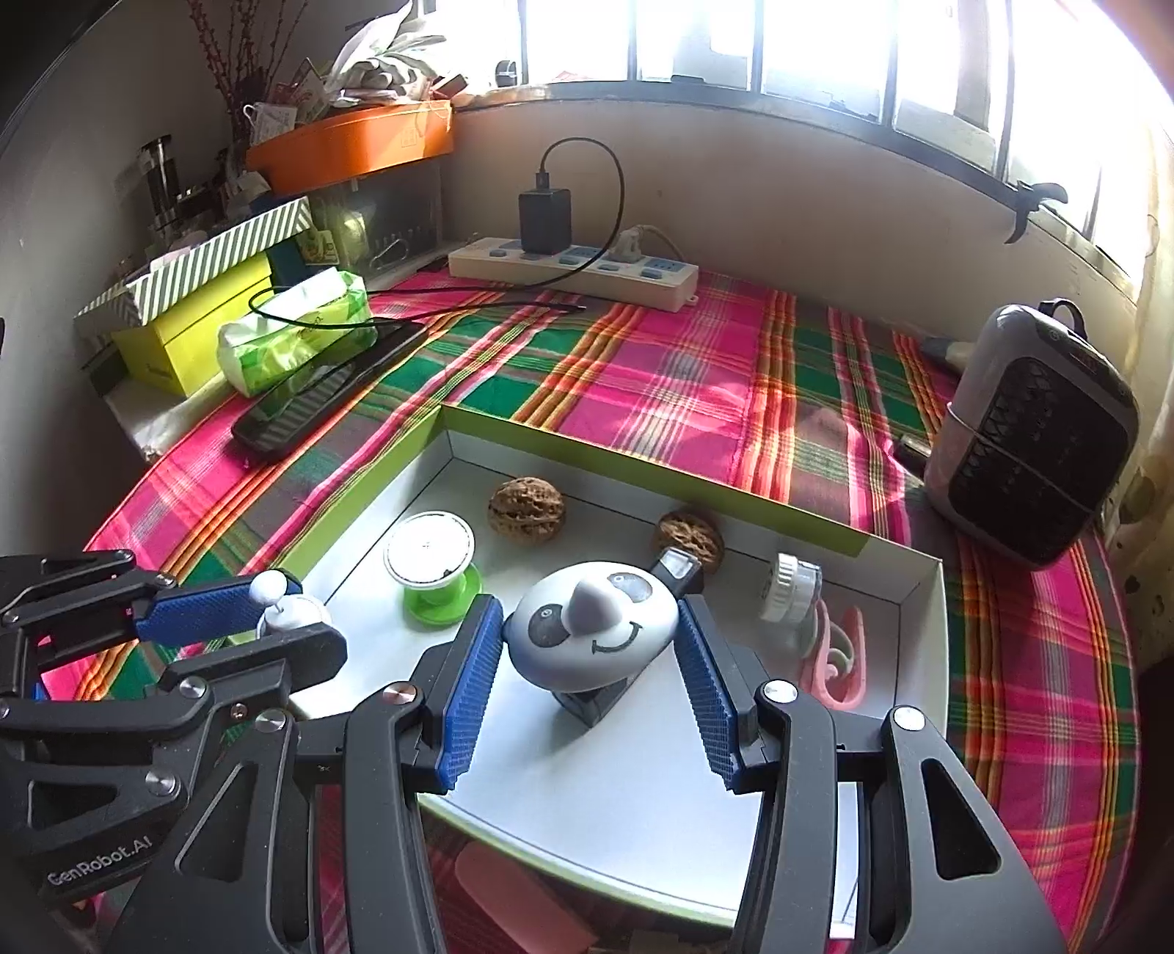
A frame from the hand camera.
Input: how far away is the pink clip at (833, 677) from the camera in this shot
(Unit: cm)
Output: 13.3
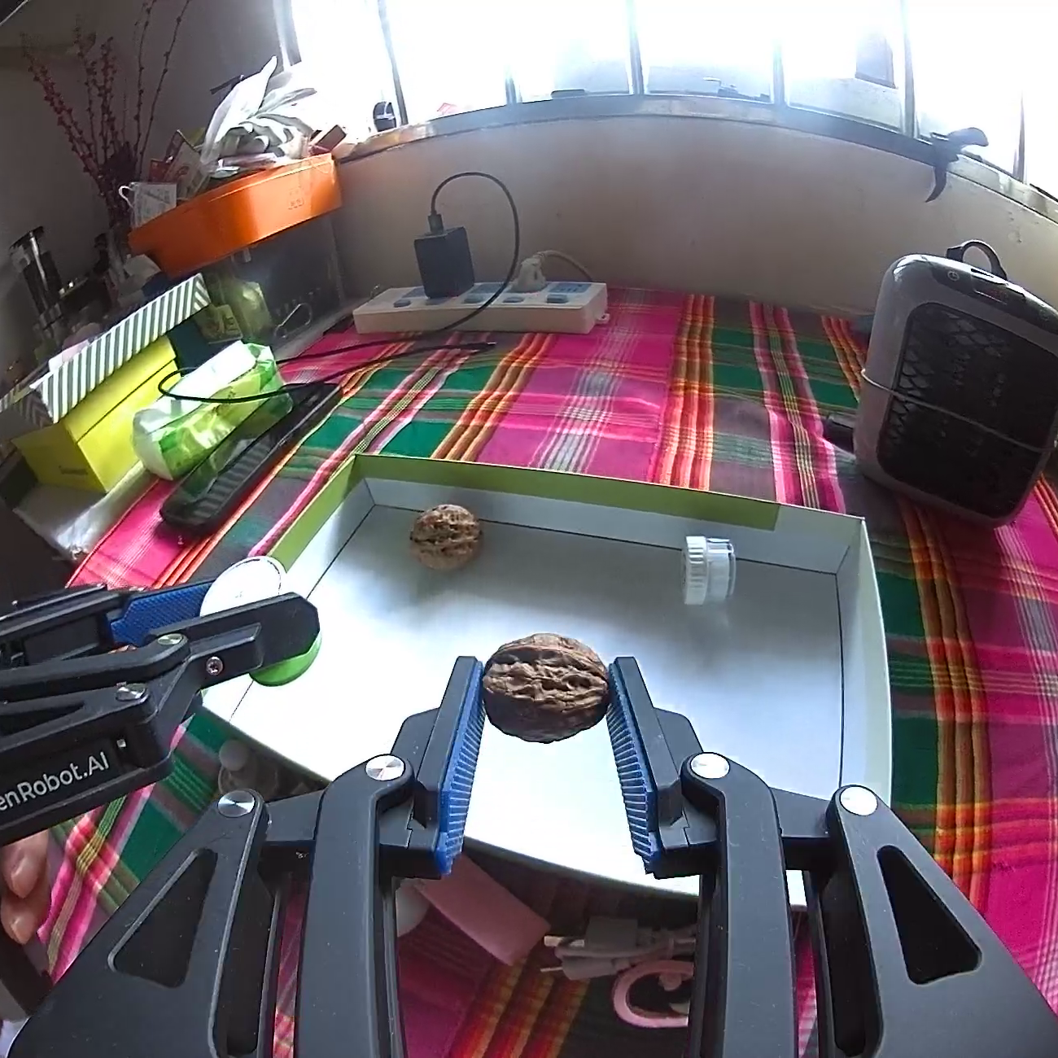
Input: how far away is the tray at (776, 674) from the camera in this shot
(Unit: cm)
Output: 17.0
